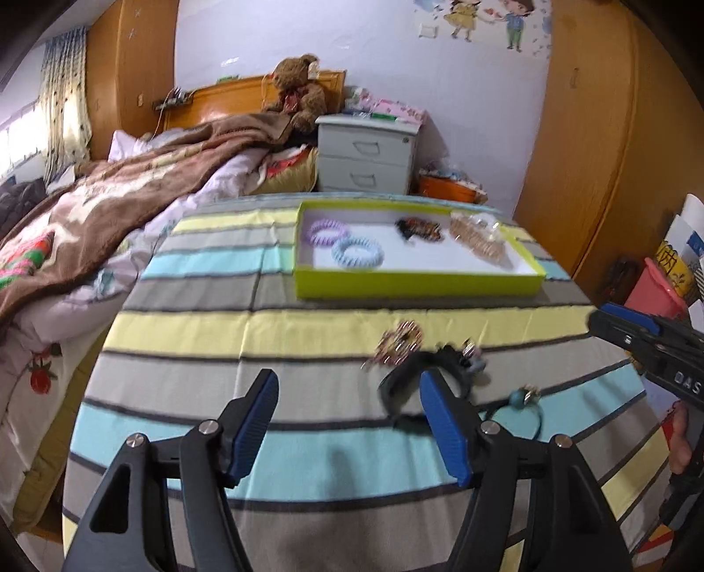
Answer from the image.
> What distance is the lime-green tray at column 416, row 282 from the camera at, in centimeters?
23.4 centimeters.
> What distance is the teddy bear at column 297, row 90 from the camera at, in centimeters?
95.2 centimeters.
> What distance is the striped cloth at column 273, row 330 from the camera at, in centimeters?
21.1 centimeters.
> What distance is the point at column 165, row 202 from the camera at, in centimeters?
52.5 centimeters.
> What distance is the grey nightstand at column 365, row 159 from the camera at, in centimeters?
96.7 centimeters.
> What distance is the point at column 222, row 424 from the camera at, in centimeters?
7.7 centimeters.
